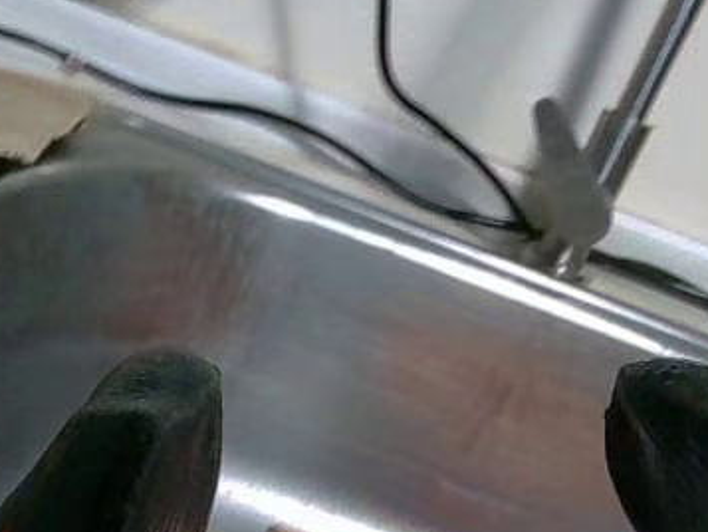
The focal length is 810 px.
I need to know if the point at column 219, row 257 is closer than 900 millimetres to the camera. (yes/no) yes
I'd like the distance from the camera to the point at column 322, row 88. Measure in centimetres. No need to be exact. 49 centimetres
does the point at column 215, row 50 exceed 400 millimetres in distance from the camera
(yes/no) yes
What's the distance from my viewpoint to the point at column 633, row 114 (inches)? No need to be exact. 16 inches
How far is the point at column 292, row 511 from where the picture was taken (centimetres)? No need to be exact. 42 centimetres
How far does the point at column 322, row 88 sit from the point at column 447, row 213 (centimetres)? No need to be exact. 11 centimetres
